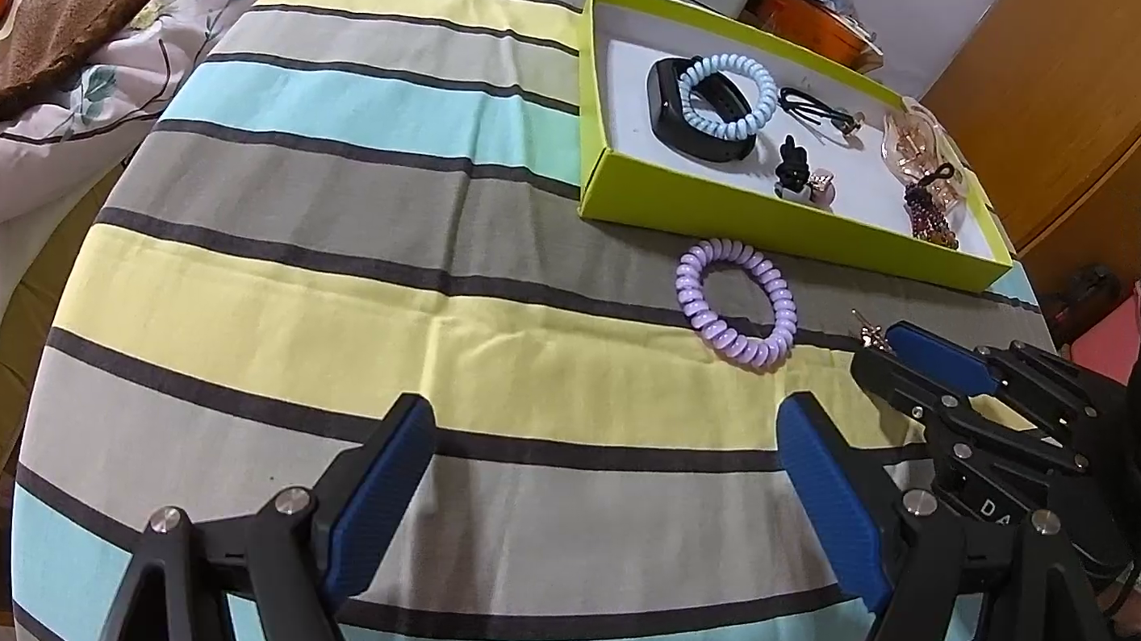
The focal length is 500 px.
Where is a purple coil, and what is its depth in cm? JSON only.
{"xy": [747, 351], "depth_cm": 17.0}
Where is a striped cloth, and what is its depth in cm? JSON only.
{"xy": [344, 223], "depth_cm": 15.4}
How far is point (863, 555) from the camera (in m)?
0.065
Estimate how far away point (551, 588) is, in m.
0.114
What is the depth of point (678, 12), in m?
0.263
